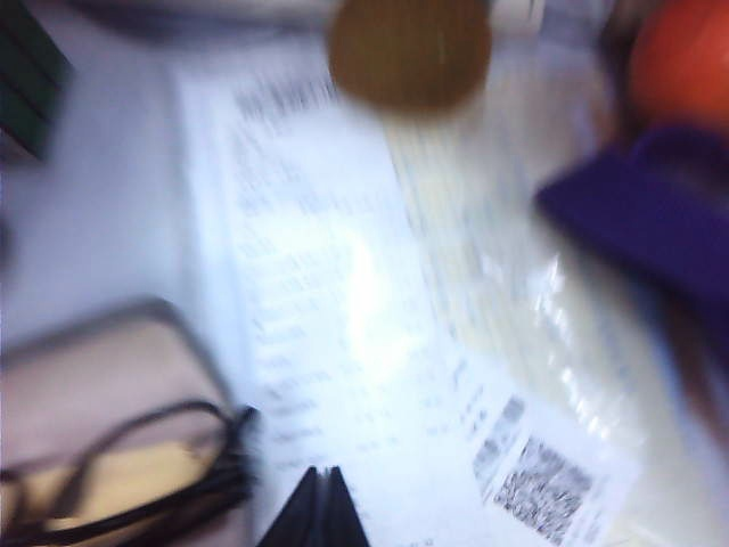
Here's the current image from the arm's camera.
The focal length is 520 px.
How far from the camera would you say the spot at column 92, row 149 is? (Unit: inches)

9.9 inches.

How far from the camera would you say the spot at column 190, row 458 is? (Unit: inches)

7.6 inches.

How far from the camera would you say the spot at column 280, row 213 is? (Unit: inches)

9.2 inches.

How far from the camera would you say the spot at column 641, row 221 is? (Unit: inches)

7.1 inches.

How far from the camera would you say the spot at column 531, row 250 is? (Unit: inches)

8.9 inches.

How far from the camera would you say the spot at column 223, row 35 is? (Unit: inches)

10.4 inches.

